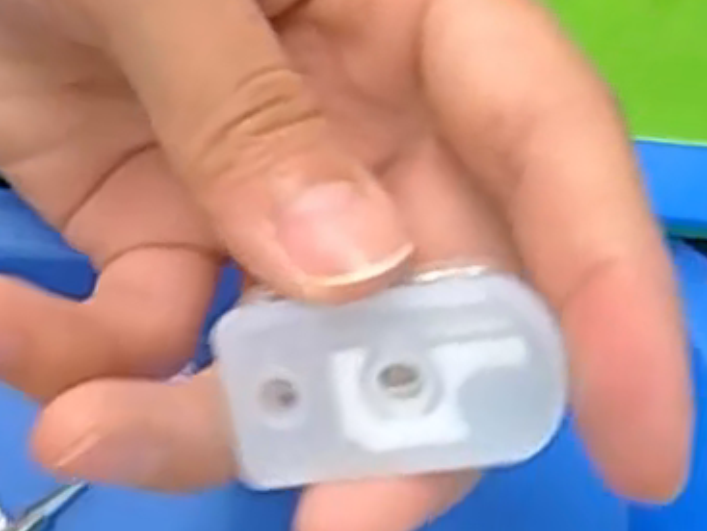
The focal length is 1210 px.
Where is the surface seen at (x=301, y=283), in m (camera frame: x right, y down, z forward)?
(-0.006, 0.002, 0.130)

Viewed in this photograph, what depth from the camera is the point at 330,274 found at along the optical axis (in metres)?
0.13

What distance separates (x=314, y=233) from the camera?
0.427 ft

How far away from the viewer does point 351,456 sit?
13.5cm

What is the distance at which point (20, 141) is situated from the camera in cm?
17.2

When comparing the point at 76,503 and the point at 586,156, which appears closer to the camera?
the point at 586,156

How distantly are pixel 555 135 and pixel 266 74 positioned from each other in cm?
3.3

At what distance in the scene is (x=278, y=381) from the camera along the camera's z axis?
0.14m

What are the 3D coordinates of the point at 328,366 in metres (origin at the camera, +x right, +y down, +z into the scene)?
(-0.003, 0.011, 0.133)

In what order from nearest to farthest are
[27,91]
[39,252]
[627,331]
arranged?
[627,331], [27,91], [39,252]

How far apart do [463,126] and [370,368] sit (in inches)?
1.18

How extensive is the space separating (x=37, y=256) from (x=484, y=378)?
0.13 meters

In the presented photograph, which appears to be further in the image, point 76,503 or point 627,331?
point 76,503

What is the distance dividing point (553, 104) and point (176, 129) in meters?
0.04

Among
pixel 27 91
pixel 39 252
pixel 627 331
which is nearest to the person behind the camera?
pixel 627 331

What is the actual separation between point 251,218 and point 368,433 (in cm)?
2.7

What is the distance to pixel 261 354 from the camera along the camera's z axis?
135 millimetres

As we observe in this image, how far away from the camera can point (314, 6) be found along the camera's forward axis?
151 mm

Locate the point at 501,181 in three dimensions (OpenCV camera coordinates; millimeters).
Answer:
(17, -10, 139)

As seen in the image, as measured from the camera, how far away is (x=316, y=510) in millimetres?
135

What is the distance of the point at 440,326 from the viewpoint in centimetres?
13.0

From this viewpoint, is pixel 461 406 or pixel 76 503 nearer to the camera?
pixel 461 406
